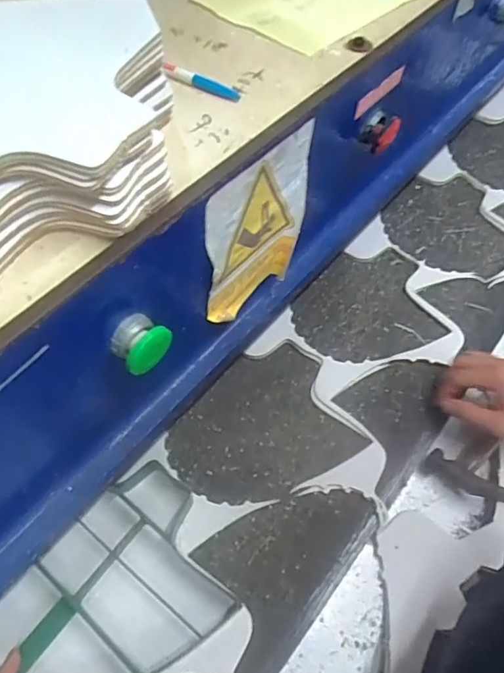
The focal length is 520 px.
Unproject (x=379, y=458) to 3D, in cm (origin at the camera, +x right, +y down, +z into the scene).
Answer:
(14.1, 13.5, 58.2)

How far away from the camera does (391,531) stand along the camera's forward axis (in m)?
0.57

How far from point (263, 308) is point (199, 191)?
0.20 m

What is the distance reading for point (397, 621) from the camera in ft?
1.67

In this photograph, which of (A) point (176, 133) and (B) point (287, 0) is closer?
(A) point (176, 133)

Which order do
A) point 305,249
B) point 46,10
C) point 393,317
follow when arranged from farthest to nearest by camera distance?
point 393,317 → point 305,249 → point 46,10

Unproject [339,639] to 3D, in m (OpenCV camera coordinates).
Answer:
(0.085, 0.295, 0.520)

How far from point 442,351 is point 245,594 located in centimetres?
36.7

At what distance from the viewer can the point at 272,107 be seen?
1.300ft

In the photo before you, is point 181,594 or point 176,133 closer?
point 176,133

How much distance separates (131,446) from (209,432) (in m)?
0.15

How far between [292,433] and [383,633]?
8.33 inches

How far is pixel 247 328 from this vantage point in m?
0.52

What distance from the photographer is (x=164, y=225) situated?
1.058ft

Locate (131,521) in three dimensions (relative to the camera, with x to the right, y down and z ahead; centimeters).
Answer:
(-12.2, 18.6, 52.8)

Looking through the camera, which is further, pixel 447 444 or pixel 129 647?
pixel 447 444

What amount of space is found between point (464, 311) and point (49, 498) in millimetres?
553

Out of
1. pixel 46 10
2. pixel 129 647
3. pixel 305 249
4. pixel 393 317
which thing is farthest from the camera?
pixel 393 317

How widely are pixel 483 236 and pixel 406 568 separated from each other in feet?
1.58

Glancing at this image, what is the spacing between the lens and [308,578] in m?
0.52

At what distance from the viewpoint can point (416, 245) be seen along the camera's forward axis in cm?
75.5

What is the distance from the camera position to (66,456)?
43.3 centimetres

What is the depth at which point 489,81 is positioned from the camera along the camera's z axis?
2.503 ft
